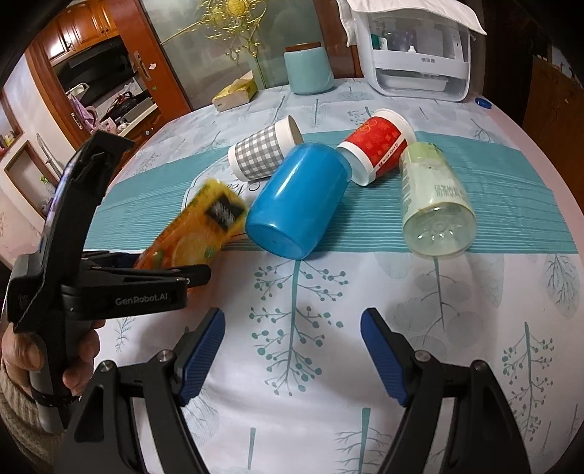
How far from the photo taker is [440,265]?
168 millimetres

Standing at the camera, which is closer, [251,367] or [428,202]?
[428,202]

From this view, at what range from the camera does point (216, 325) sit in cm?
10.6

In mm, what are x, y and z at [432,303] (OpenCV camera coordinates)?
(114, 42, 153)

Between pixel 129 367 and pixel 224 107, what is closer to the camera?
pixel 129 367

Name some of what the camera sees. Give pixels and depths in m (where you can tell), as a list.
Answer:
- teal canister (308, 68): 0.383 m
- grey checked cup (260, 153): 0.234 m
- blue cup (295, 204): 0.171 m
- white appliance (415, 54)
- orange cup (197, 233): 0.182 m
- pale green cup (434, 204): 0.130 m

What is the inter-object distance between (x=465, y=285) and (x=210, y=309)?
19.9 cm

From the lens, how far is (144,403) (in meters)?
0.151

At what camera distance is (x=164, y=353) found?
75 millimetres

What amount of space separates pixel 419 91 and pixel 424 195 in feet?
1.403

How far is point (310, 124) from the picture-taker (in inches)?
13.71

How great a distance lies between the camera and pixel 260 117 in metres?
0.419

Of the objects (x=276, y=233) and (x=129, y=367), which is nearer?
(x=129, y=367)

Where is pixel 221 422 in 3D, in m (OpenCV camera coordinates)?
(-0.058, 0.139, 0.135)

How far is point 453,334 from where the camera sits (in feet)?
0.440

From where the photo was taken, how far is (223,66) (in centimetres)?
53.1

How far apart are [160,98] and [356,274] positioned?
3.093 feet

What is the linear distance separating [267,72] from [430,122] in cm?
54.7
